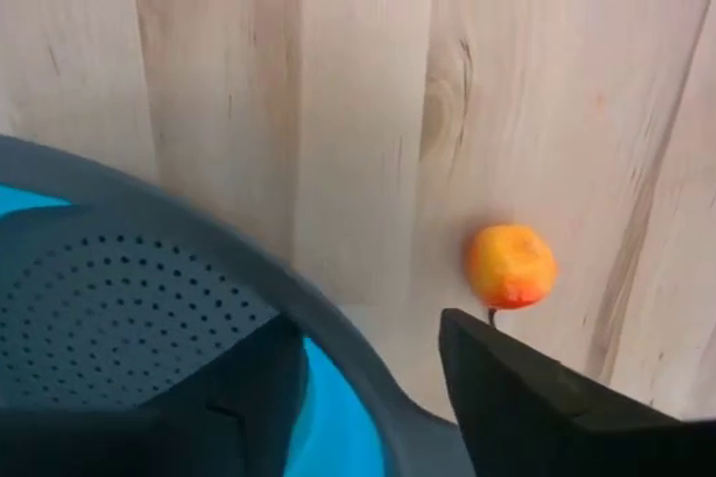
Query: narrower than 7 cm, the small orange fruit?
Result: yes
